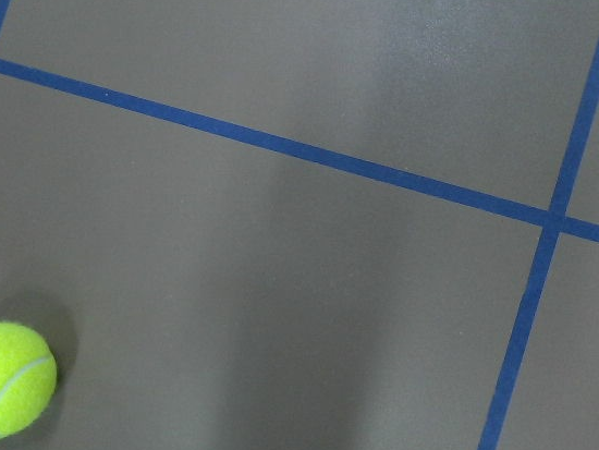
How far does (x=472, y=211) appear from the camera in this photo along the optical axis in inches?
12.22

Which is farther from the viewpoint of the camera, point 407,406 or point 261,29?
point 261,29

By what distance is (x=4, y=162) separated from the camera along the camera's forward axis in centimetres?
35.5

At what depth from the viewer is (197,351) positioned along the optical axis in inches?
13.05

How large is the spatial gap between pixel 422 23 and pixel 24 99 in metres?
0.279

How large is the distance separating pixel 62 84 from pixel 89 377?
0.203 m

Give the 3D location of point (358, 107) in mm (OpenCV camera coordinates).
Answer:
(38, -76, 322)

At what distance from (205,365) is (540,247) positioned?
223 mm

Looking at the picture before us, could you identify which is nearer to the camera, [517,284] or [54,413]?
[517,284]

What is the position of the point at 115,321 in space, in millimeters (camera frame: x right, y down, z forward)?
(-123, 65, 340)

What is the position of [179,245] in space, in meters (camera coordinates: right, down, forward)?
(-0.080, 0.014, 0.336)

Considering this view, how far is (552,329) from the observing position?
301 millimetres

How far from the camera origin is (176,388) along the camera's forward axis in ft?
1.091

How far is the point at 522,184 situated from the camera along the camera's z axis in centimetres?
30.7

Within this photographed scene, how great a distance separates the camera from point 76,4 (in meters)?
0.351

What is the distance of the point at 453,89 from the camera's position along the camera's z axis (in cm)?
31.4

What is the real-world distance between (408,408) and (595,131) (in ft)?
0.667

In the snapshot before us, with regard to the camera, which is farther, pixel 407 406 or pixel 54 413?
pixel 54 413

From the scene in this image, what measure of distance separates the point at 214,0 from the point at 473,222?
0.226 metres

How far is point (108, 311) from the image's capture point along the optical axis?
34.1 centimetres

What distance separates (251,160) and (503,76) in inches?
6.63
